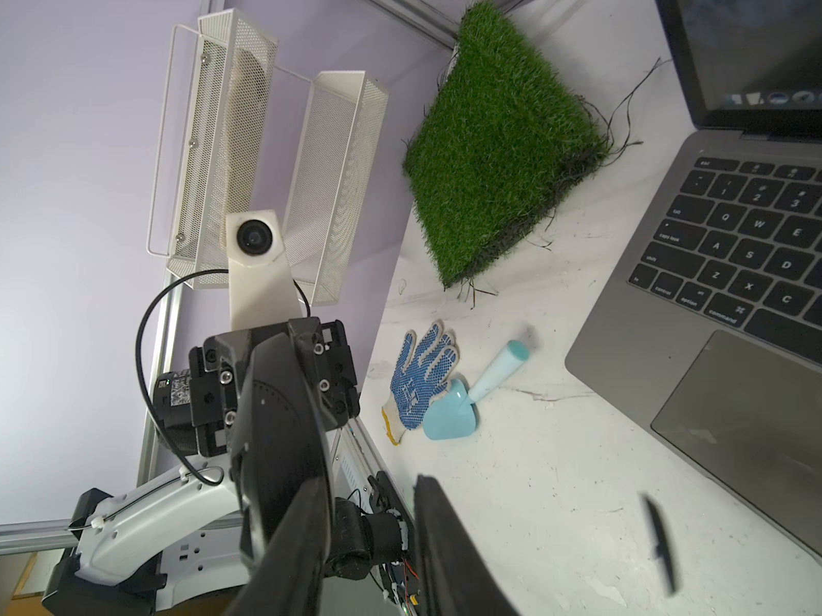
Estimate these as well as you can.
Along the direction of approach, how far does the slim dark-grey metal laptop at 718,343 lie ahead of the tips? Measure in millimetres. Use a full sentence.
Projected onto the approach axis, the distance from the fingertips to the slim dark-grey metal laptop at 718,343 comes to 147 millimetres.

Estimate how far the slim dark-grey metal laptop at 718,343 sits to the left or right of the gripper tips. Measure in millimetres. Use a full sentence.
The left/right displacement of the slim dark-grey metal laptop at 718,343 relative to the tool tip is 250 millimetres to the right.

